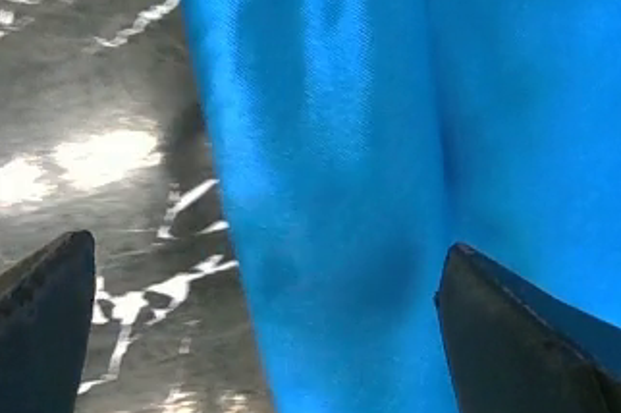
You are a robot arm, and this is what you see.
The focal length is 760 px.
<question>Distance, please: fingertips to the blue cloth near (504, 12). A rough figure will do.</question>
<answer>8 centimetres</answer>
